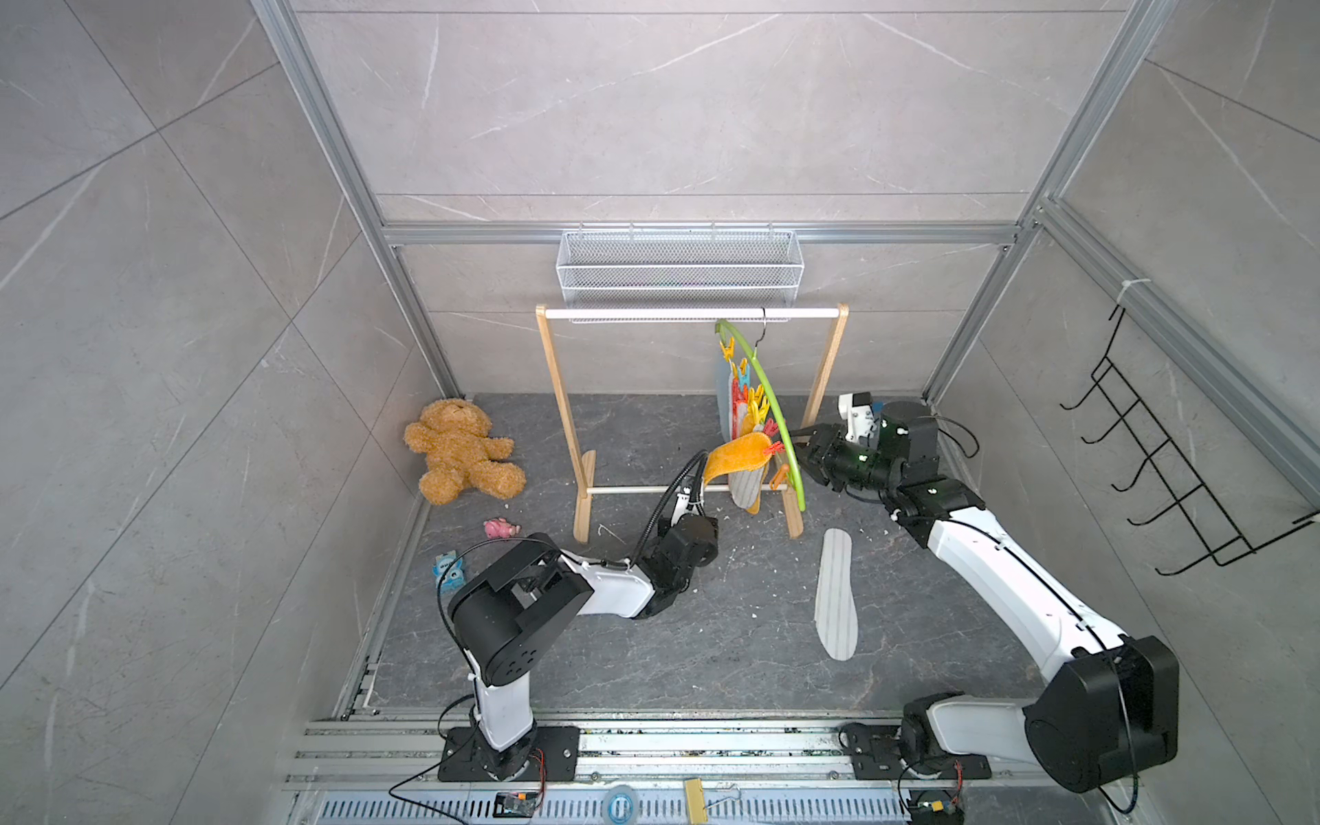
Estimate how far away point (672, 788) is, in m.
0.724
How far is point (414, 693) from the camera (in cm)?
81.2
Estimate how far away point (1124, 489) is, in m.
0.729
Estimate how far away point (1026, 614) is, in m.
0.467
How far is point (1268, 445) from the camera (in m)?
0.544
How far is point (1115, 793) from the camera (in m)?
0.725
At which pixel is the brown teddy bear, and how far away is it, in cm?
(456, 441), 103.5 cm
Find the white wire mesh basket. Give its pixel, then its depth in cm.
(600, 264), 93.8 cm
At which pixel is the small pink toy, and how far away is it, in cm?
(498, 528), 96.5 cm
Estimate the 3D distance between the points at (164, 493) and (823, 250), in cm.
105.3
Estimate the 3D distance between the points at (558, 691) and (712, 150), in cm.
92.5
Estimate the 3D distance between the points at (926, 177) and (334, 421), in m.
1.105
